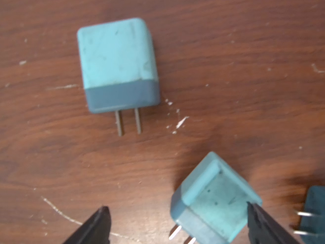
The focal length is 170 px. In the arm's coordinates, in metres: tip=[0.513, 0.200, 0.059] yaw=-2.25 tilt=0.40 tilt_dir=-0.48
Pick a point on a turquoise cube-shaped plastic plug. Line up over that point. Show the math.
Turquoise cube-shaped plastic plug: at (213, 203)
Where the gripper would land: (178, 209)
Gap right in the picture ≈ 0.021 m
Gap up in the picture ≈ 0.004 m
Picture right, in the arm's axes = (cos(yaw), sin(yaw)) = (cos(-2.25), sin(-2.25)) = (-0.628, -0.778)
Picture up, in the arm's axes = (-sin(yaw), cos(yaw)) = (0.778, -0.628)
Move = gap right × picture right + gap up × picture up = 0.021 × (-0.628, -0.778) + 0.004 × (0.778, -0.628) = (-0.010, -0.019) m
Target = tip + move = (0.513, 0.200) + (-0.010, -0.019) = (0.503, 0.181) m
Length of the move = √((-0.010)² + (-0.019)²) = 0.021 m
Lined up already (within 0.02 m)? 0.021 ≥ 0.02, so no
